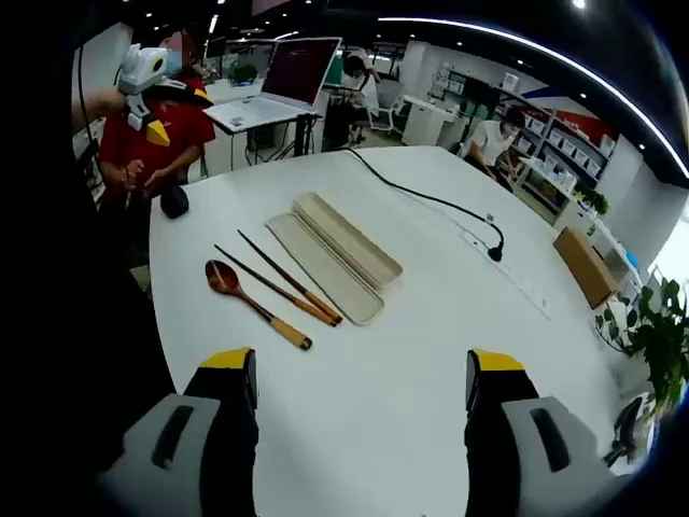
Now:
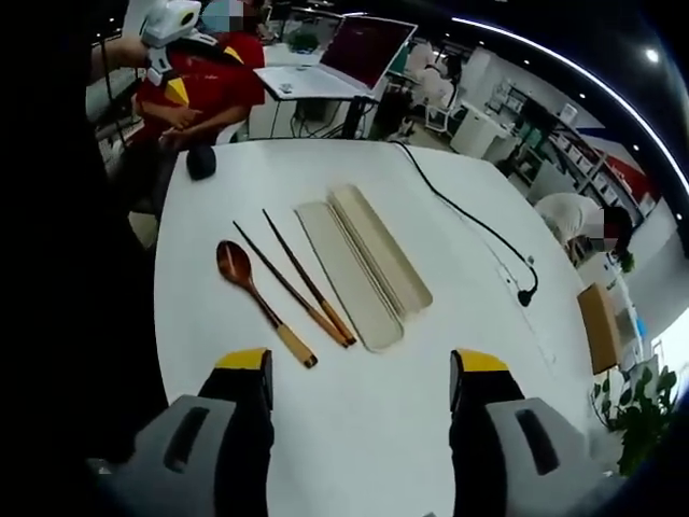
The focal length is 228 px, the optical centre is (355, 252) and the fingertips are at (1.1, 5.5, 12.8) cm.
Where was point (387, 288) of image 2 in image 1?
[360, 270]
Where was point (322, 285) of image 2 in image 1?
[302, 279]
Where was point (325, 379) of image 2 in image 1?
[320, 357]
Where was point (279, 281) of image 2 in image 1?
[263, 283]
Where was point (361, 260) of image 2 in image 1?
[332, 252]
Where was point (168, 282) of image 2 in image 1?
[167, 307]
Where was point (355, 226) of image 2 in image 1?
[322, 227]
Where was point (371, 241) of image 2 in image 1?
[339, 236]
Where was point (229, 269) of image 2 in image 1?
[219, 283]
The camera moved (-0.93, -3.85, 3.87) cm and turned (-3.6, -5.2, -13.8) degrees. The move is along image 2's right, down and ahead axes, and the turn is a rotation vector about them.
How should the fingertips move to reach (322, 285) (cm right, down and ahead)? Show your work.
In image 1: (302, 279)
Lens distortion: small
With the camera's turn undone = (302, 279) rotated by (3.6, 5.2, 13.8) degrees = (320, 254)
Disparity in y = 254 - 285 = -31 px
Pixels from centre = 254 - 252 = 2 px
Depth = (focal length * move down - pixels from centre * move ahead) / disparity = (228 * (-3.85) - 2 * 3.87) / (-31) = (-877.8 - 7.74) / (-31) = -885.54 / (-31) = 28.6 cm
Right of the camera = (x - centre x) * depth / focal length = (322 - 355) * 28.6 / 228 = -4.1 cm
Down from the camera = (y - centre y) * depth / focal length = (285 - 252) * 28.6 / 228 = 4.1 cm
Offset = (right, down, depth) - fingertips = (-4.1, 4.1, 28.6) - (1.1, 5.5, 12.8) = (-5.2, -1.4, 15.8) cm
Between the fingers? no
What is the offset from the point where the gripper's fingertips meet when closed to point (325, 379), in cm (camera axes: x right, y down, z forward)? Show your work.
In image 1: (320, 357)
Lens distortion: too large to triangulate
Depth ≈ 21.4 cm
Right of the camera ≈ -3.1 cm
Down from the camera ≈ 13.5 cm
Offset = (right, down, depth) - fingertips = (-3.1, 13.5, 21.4) - (1.1, 5.5, 12.8) = (-4.2, 8.0, 8.6) cm
Between the fingers? no
